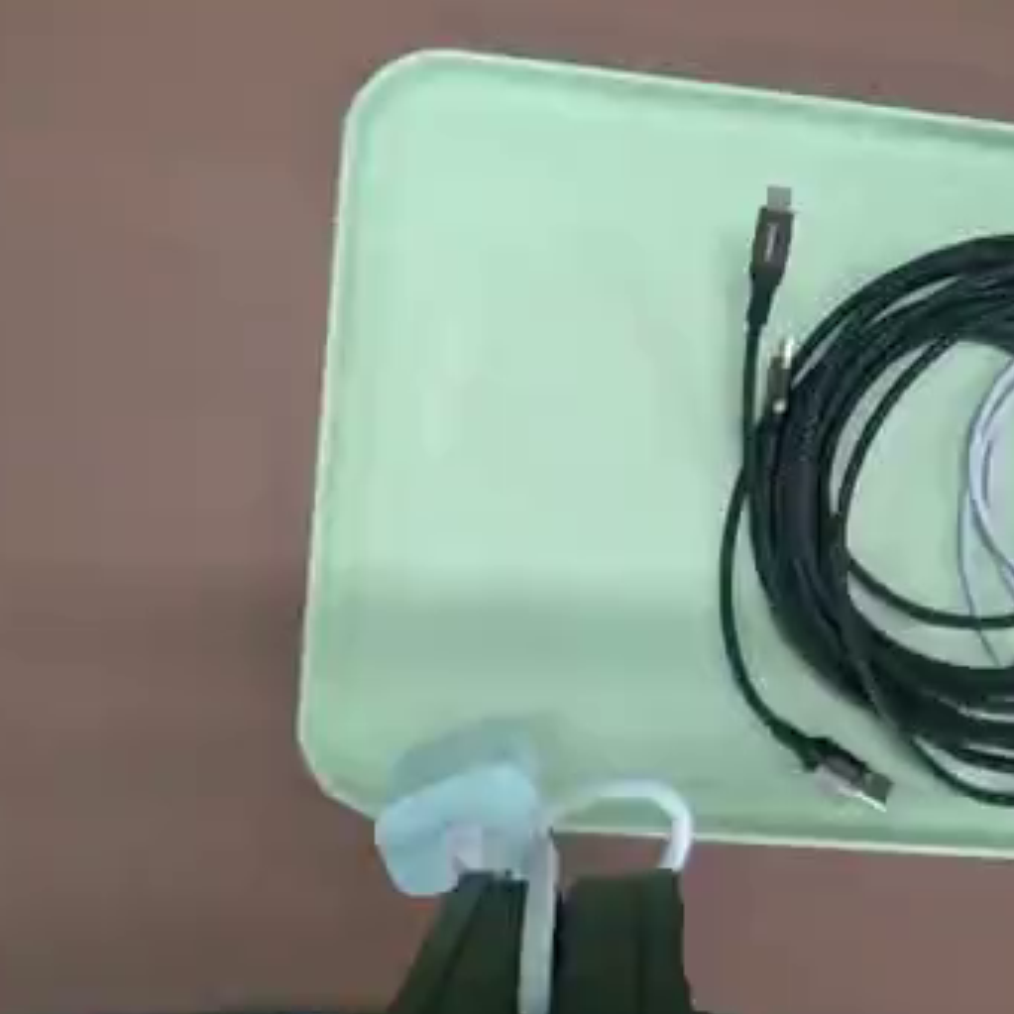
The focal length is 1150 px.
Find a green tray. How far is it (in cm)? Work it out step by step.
Location: (536, 328)
Endpoints: (803, 842), (867, 108)
Apparent size = √((867 − 803)² + (842 − 108)²) = 737 px
Physical size ≈ 26.8 cm
Depth = focal length × physical size / apparent size = 1150 × 26.8 / 737 = 41.8 cm
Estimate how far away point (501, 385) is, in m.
0.406
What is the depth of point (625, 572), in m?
0.415
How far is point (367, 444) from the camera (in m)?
0.402
